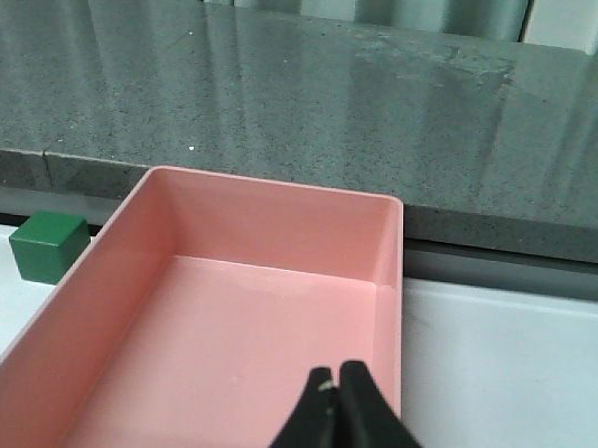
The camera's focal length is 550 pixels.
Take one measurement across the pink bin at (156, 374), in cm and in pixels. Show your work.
Real size ≈ 24.0 cm
Opposite edges: (6, 350), (398, 357)
Size in pixels = sqrt((398 - 6)^2 + (357 - 350)^2) = 392 px
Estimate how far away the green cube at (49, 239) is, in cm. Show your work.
Real size ≈ 7.0 cm
Opposite edges: (21, 274), (69, 215)
Size in pixels = sqrt((69 - 21)^2 + (274 - 215)^2) = 76 px
Depth = focal length * real size / size in pixels = 550 * 7.0 / 76 = 50.7 cm
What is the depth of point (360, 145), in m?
0.620
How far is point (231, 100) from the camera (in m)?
0.681
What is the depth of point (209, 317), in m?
0.502
